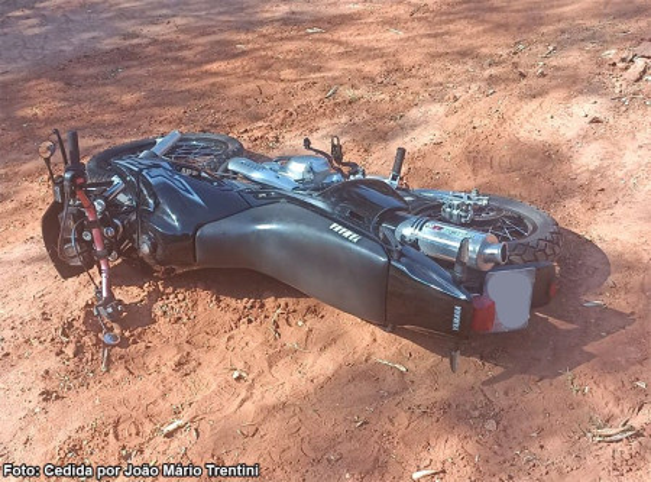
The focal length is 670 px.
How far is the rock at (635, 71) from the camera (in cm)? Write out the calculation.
Edges: (646, 59), (628, 82)
Physical size ≈ 28.3 cm
Size in pixels = √((646 − 628)² + (82 − 59)²) = 29 px
Distance from the camera = focal length × physical size ÷ size in pixels = 670 × 28.3 ÷ 29 = 653.8 cm
